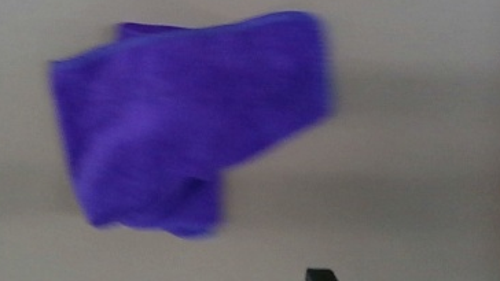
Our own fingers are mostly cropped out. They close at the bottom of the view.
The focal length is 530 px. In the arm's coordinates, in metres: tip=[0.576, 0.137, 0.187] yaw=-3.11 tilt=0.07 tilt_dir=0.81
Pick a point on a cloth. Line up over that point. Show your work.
Cloth: pixel (192, 119)
Where the gripper would land: (182, 137)
Offset right in the picture ≈ 0.006 m
Offset up in the picture ≈ 0.011 m
Picture right, in the arm's axes = (cos(yaw), sin(yaw)) = (cos(-3.11), sin(-3.11)) = (-1.000, -0.032)
Picture up, in the arm's axes = (-sin(yaw), cos(yaw)) = (0.032, -1.000)
Move = offset right · picture right + offset up · picture up = 0.006 · (-1.000, -0.032) + 0.011 · (0.032, -1.000) = (-0.006, -0.011) m
Target = tip + move = (0.576, 0.137) + (-0.006, -0.011) = (0.570, 0.126) m
Length of the move = √((-0.006)² + (-0.011)²) = 0.013 m
Already lined up (within 0.02 m)? 0.013 < 0.02, so yes
